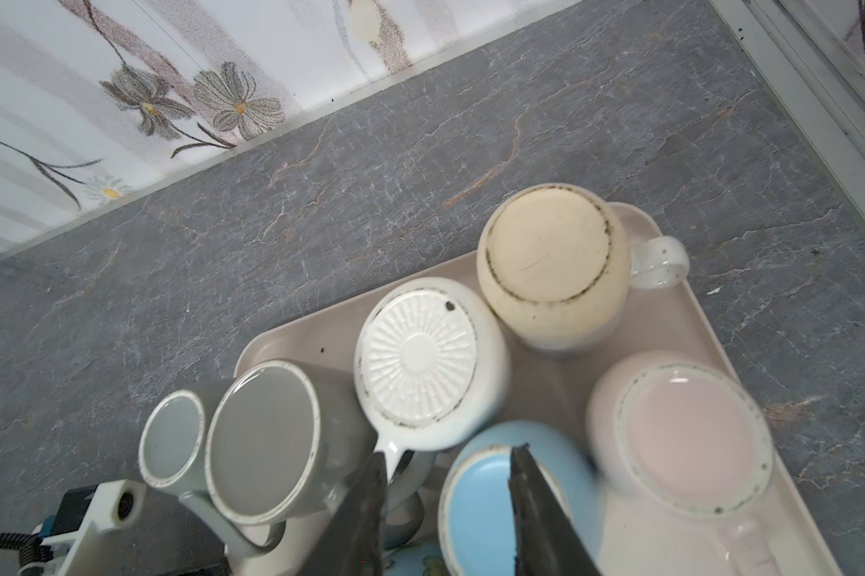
### From the jaws, how far left or right is the pink mug at (x=689, y=433)?
97 mm right

### Distance from the jaw tips to the cream mug at (x=549, y=263) along the approach axis?
113 mm

### Teleop check — nudging the hand 20 mm forward, would it still be short of the pink mug at (x=689, y=433)?
Yes

### Relative to my fingertips, how far to the side is the cream mug at (x=549, y=263)?
56 mm right

